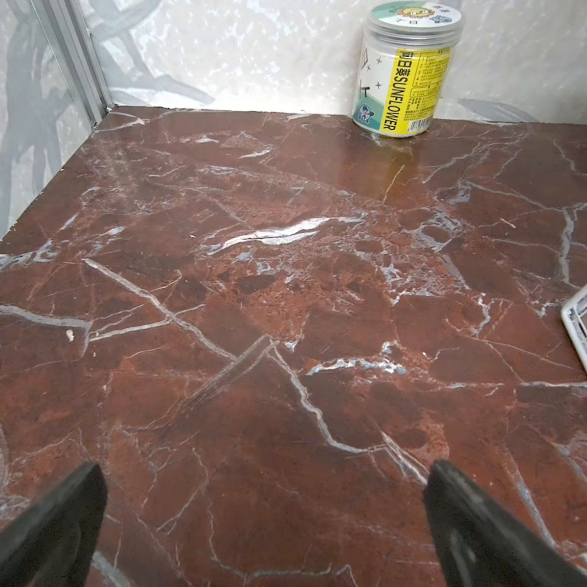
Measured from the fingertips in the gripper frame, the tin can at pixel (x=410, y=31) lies 12 centimetres to the right, 15 centimetres up and 27 centimetres forward.
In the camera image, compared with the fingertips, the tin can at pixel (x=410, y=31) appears higher.
